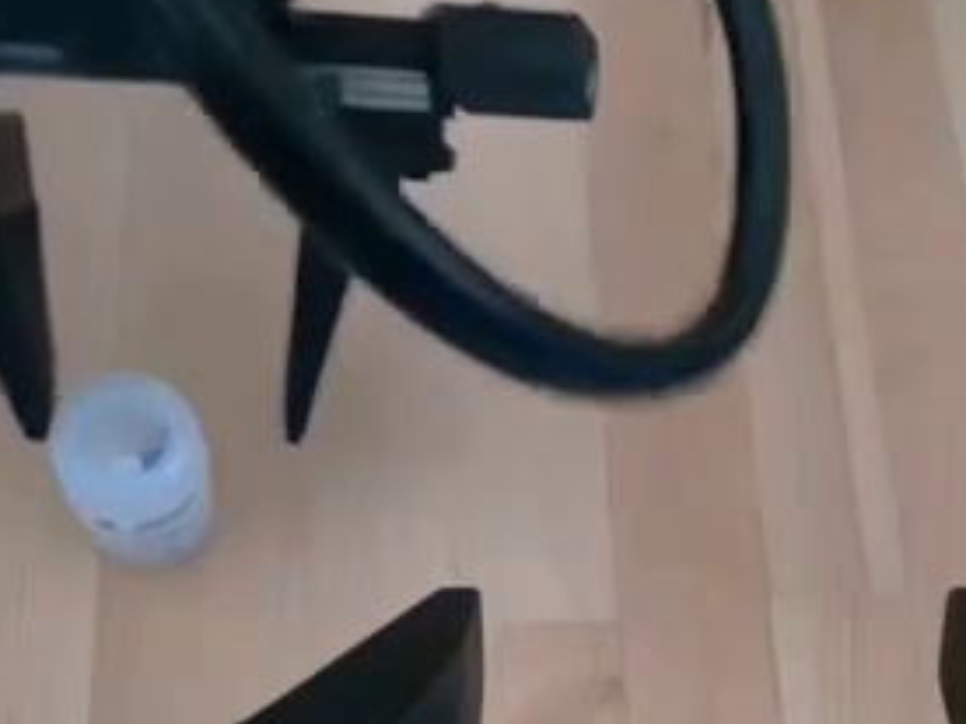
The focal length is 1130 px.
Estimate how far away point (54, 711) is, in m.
0.281
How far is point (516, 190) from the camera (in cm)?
36.6
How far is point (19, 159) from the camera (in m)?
0.247
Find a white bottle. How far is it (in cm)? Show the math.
Position in the image: (131, 463)
Edges: (66, 498), (204, 447)
Apparent size = √((204 - 66)² + (498 - 447)²) = 147 px
Real size ≈ 3.1 cm
Distance = focal length × real size / apparent size = 1130 × 3.1 / 147 = 23.8 cm
